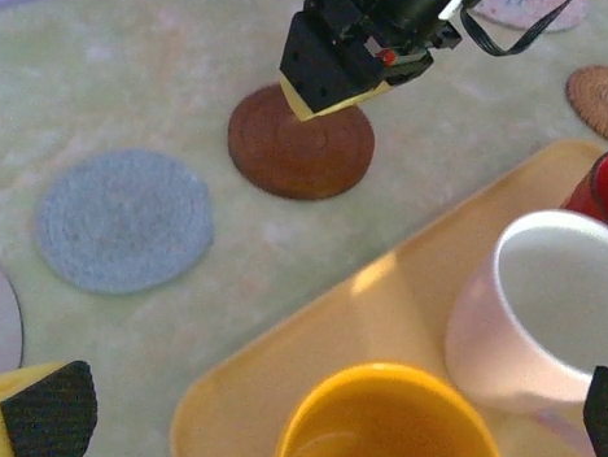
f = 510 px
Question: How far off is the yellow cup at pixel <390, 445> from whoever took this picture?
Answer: Estimated at 25.4 cm.

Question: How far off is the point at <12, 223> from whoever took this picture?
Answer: Estimated at 32.2 cm.

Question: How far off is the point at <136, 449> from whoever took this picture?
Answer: Estimated at 26.2 cm.

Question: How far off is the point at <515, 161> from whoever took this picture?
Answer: Estimated at 39.7 cm.

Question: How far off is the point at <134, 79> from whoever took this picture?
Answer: Estimated at 40.0 cm.

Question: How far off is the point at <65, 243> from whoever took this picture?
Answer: Estimated at 31.2 cm.

